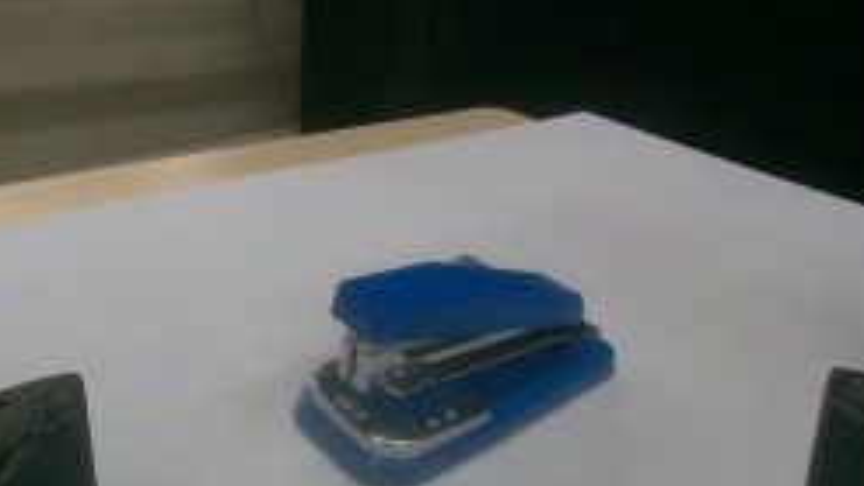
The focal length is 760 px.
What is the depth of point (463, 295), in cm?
25.5
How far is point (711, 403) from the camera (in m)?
0.310
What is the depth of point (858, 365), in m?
0.349
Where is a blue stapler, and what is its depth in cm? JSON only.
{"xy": [470, 347], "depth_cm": 27.7}
